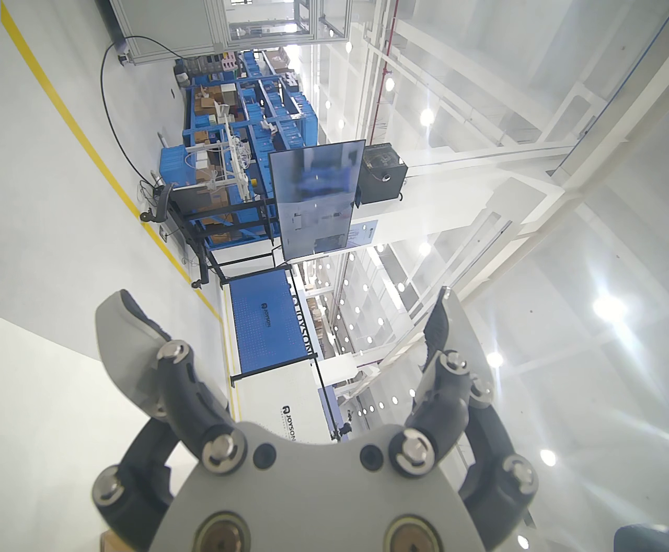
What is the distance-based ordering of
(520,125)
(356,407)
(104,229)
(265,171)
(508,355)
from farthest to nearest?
(356,407) → (508,355) → (520,125) → (265,171) → (104,229)

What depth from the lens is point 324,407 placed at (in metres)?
3.226

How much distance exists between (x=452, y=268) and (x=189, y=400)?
5524mm

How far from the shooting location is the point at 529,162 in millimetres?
3795

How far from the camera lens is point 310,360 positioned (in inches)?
131.89

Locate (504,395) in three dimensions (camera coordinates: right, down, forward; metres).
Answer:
(3.314, 2.056, 4.325)

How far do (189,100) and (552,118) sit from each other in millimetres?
5108

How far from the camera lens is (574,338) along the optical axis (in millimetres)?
3548

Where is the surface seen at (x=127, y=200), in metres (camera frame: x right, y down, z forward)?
(-1.331, -0.554, 1.681)

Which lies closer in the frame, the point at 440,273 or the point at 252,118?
the point at 252,118

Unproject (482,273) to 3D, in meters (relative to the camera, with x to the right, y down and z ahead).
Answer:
(2.924, -0.128, 4.410)

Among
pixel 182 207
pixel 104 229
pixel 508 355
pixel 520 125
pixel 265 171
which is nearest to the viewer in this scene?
pixel 104 229

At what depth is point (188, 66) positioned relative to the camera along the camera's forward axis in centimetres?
346.7

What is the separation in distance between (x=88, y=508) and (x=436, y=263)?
227.72 inches

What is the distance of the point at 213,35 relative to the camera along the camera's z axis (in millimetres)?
1849

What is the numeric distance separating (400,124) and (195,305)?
500.3 cm

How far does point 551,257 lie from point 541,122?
2.061 meters

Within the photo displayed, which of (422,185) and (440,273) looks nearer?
(422,185)

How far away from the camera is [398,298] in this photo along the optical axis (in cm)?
607.7

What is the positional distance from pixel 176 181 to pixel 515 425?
6.157 meters

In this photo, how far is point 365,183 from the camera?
10.369 feet

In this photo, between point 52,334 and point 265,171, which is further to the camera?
point 265,171

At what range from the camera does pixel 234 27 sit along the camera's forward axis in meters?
2.124
